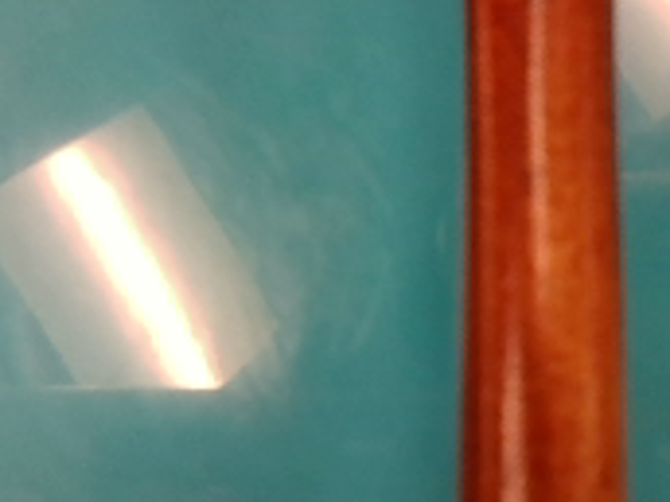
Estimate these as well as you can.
Input: If I'm looking through this camera, how far away is point <422, 165>?
Output: About 9.4 cm.
Input: If I'm looking through this camera, how far away is point <403, 309>?
Output: About 9.5 cm.
Input: If I'm looking through this camera, how far away is point <231, 157>?
Output: About 9.6 cm.
Input: If I'm looking through this camera, how far away is point <457, 118>?
Output: About 9.4 cm.
Input: If I'm looking through this camera, how far away is point <294, 488>?
Output: About 9.7 cm.
Input: If I'm looking through this camera, how far away is point <305, 87>?
Output: About 9.5 cm.
